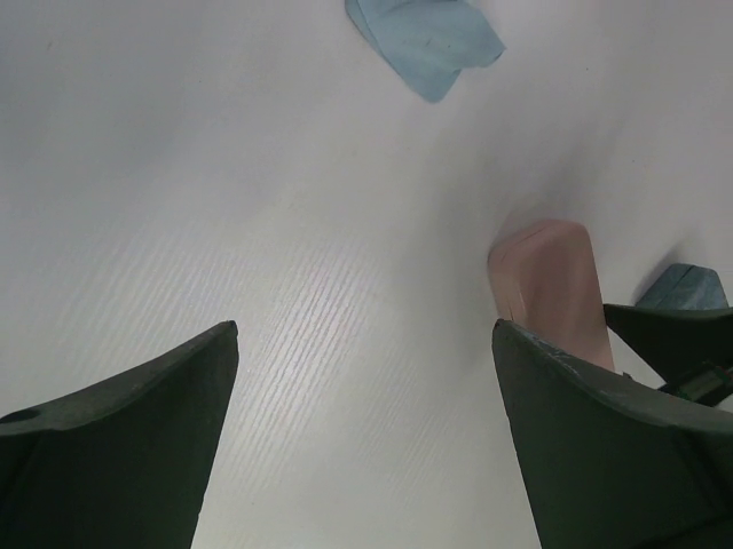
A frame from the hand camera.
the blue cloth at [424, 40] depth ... 24.5 cm
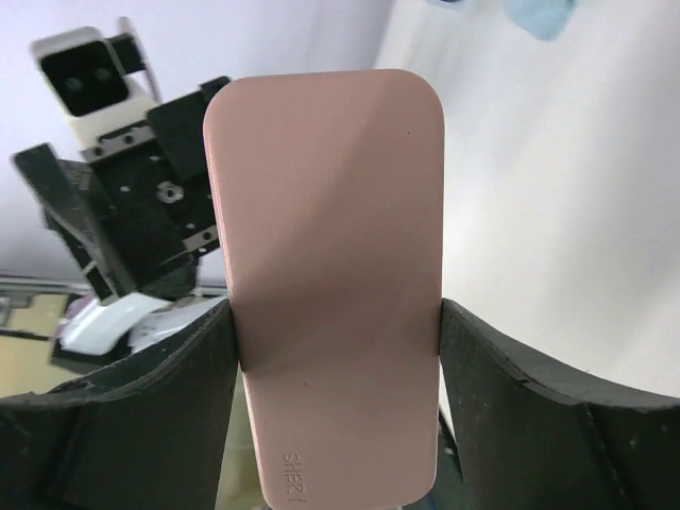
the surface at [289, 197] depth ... 11.9 cm
